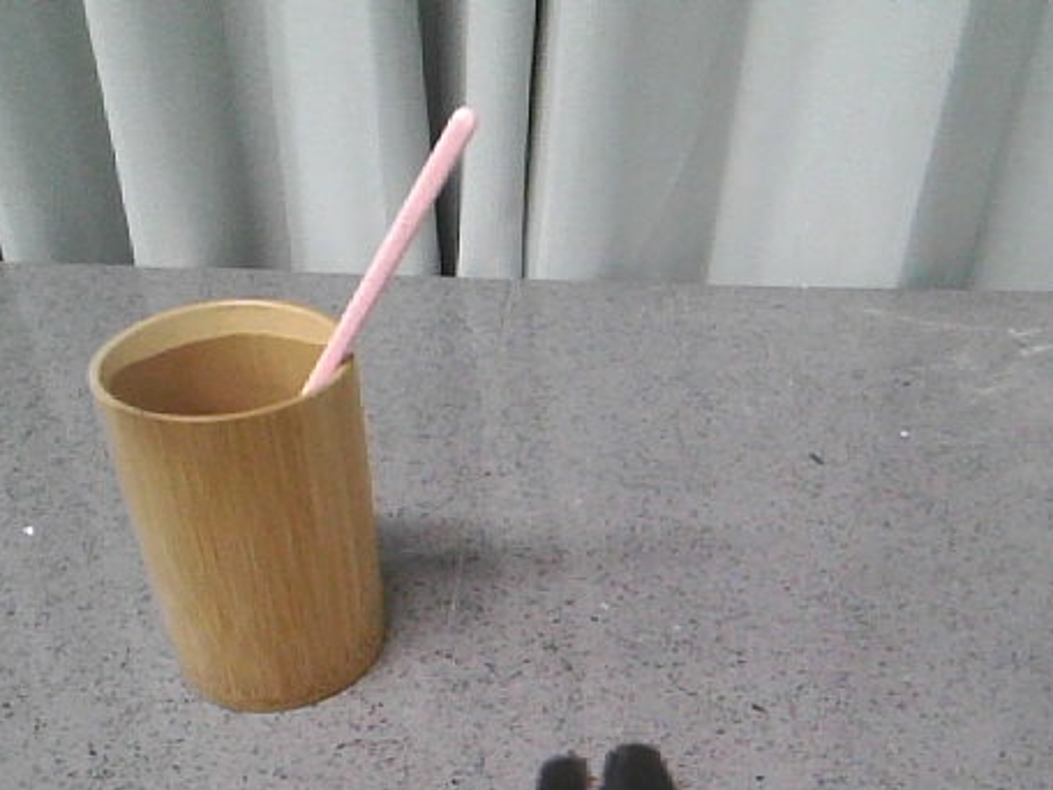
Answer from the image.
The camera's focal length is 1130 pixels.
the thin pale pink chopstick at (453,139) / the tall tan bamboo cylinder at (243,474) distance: 120 millimeters
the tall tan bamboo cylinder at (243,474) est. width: 77 millimeters
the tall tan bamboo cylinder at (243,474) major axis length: 147 millimeters
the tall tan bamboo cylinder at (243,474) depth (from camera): 353 millimeters
